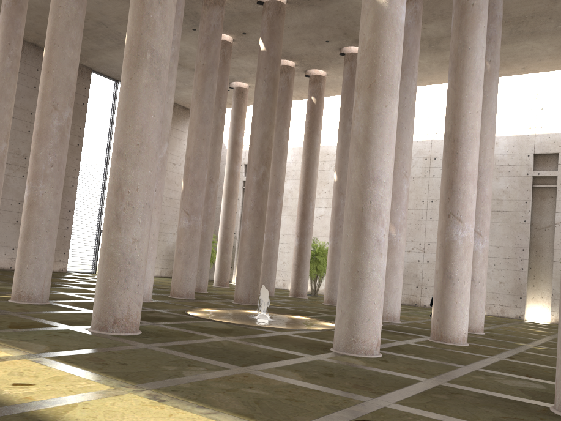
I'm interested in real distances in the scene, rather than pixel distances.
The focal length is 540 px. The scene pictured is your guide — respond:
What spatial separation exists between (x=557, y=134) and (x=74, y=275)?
73.8 ft

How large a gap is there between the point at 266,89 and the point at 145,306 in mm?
8452

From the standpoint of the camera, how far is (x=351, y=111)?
22125 mm

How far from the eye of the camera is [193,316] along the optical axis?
12554 millimetres

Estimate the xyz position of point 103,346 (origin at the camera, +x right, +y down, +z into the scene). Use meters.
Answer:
(-2.51, 1.93, 7.61)

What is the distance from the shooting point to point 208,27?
1835 cm

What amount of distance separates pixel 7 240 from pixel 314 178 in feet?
46.7

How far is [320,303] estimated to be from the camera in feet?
72.2

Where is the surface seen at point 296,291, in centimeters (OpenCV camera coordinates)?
(71, 364, 2431)

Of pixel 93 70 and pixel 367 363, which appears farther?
pixel 93 70

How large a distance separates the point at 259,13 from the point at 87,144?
12.8m

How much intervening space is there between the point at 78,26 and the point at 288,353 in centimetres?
922

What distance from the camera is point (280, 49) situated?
1857cm

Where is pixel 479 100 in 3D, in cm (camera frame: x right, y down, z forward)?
(458, -253, 1264)

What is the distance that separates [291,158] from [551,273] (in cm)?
1482

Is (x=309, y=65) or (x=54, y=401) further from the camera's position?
(x=309, y=65)

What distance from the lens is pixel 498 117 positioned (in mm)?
25504

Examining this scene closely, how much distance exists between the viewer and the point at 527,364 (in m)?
10.1

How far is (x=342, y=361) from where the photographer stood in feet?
27.3

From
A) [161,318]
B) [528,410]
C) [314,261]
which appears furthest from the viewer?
[314,261]

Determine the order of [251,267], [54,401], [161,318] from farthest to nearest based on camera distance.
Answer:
[251,267] > [161,318] > [54,401]

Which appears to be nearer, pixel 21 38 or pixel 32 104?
pixel 21 38

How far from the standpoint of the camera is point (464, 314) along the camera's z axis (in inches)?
477
